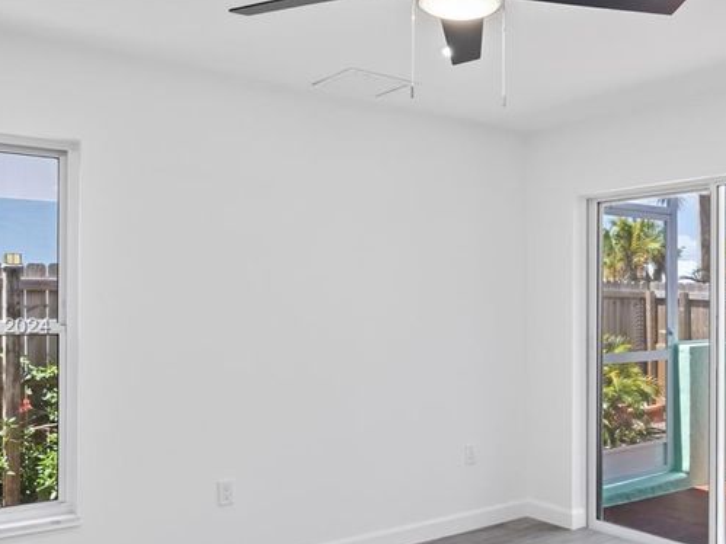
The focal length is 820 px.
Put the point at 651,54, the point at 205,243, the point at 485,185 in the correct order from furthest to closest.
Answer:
the point at 485,185 > the point at 205,243 > the point at 651,54

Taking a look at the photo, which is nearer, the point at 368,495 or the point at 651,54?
the point at 651,54

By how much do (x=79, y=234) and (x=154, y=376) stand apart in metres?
0.72

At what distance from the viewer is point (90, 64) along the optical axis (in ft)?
13.2

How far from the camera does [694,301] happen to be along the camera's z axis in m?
4.41

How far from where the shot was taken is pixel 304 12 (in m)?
3.34

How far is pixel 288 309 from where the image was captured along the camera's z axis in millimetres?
4480

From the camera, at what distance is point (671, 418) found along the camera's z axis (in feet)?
15.0

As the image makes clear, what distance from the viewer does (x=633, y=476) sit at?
4794mm

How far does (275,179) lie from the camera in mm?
4470

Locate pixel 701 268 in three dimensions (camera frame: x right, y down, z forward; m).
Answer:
(1.90, -0.03, 4.38)

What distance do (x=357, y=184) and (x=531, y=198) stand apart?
129 cm

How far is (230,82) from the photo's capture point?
4349 mm

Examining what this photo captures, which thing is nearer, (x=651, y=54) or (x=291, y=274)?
(x=651, y=54)

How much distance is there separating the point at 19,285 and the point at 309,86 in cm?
166

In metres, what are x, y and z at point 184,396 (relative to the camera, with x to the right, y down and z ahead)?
(-0.84, 0.61, 4.18)

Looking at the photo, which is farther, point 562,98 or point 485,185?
point 485,185

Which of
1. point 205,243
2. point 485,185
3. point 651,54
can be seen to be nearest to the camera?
point 651,54

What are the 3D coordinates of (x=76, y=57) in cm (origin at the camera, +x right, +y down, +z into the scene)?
(-122, -93, 400)

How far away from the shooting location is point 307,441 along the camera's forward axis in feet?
14.8

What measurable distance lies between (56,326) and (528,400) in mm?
2832

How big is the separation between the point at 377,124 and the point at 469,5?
268 cm

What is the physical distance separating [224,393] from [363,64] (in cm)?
175
